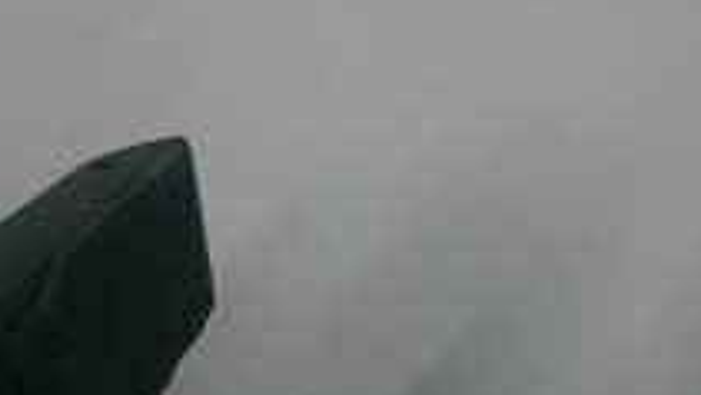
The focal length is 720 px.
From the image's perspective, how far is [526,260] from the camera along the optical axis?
0.15 metres

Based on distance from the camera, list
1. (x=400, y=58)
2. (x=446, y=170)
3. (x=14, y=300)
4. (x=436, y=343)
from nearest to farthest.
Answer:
(x=14, y=300) → (x=436, y=343) → (x=446, y=170) → (x=400, y=58)

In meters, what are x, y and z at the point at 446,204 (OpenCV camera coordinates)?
(0.021, 0.001, 0.156)

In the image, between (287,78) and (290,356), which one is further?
(287,78)

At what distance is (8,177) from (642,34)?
15.2 centimetres

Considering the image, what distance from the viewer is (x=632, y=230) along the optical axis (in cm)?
14.5

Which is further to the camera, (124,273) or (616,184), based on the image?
(616,184)

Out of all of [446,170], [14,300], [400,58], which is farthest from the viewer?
[400,58]

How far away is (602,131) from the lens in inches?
6.27

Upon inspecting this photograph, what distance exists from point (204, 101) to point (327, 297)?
0.202ft

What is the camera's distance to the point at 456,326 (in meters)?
0.14

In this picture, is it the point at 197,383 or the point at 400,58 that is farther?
the point at 400,58

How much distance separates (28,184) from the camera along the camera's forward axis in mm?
174

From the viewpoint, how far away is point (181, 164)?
0.299ft

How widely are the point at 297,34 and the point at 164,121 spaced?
0.04m

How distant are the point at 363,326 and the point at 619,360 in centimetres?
5.0

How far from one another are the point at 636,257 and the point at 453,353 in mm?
43

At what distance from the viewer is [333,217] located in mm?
158

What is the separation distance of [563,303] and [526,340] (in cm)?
1.1

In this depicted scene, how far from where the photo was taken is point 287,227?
0.16 meters

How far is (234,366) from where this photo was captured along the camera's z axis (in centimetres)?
14.4

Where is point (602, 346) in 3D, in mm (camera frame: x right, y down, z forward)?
(48, 29, 133)

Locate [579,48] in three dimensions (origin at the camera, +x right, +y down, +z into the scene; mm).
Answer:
(57, -38, 174)
